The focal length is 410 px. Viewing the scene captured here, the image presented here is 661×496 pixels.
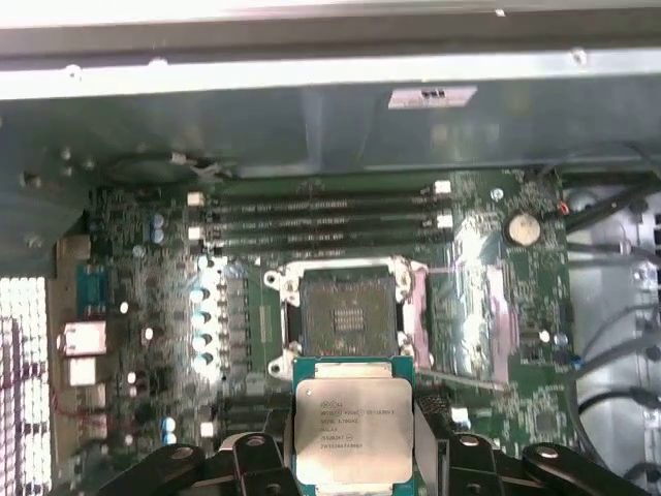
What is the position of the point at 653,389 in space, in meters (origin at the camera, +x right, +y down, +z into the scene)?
(0.217, 0.092, 0.272)

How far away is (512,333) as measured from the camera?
259 millimetres

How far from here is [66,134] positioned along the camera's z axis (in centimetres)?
16.3

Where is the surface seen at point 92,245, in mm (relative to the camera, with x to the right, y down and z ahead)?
(-141, -5, 240)

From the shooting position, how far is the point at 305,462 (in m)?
0.142

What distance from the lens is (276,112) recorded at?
0.156 metres

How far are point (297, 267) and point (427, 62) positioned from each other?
16.5cm

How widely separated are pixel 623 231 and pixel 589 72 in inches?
8.51

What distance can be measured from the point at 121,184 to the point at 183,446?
198 millimetres

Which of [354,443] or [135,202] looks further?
[135,202]

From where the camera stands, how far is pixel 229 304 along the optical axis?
25.1 cm

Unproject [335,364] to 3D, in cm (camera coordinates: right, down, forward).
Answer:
(0.2, 4.0, 14.8)

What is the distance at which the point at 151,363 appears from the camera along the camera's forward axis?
25.4cm

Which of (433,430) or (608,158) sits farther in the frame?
(608,158)

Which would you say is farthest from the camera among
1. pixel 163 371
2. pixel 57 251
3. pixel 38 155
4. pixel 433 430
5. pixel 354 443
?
pixel 163 371

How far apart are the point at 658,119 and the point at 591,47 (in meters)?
0.104

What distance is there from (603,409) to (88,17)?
0.345 m

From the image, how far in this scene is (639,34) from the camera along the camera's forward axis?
0.370ft

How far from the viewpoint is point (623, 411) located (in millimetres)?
274

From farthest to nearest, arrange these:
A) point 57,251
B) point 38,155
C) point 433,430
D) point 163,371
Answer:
point 163,371, point 57,251, point 38,155, point 433,430

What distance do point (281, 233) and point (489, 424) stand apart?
0.179 meters

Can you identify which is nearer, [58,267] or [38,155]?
[38,155]

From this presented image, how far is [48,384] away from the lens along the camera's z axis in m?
0.215
